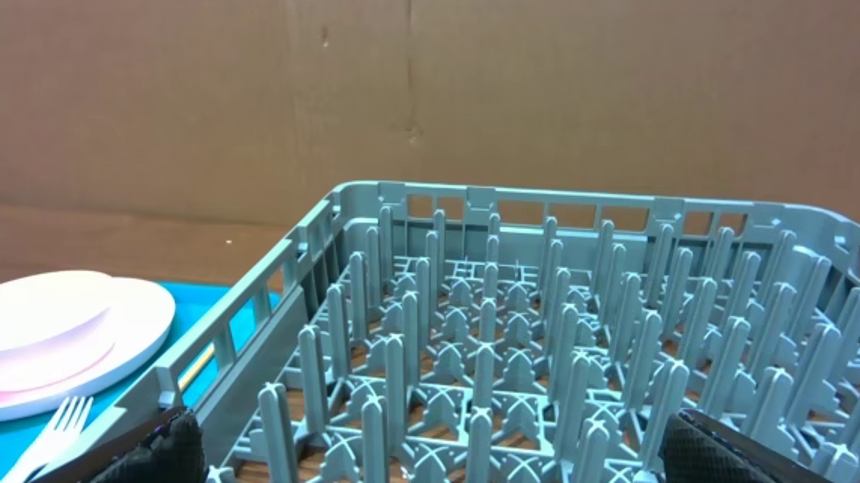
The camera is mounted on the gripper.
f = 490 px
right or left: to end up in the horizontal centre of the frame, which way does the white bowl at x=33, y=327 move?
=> right
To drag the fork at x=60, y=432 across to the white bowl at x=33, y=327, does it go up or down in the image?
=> up
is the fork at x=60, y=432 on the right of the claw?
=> no
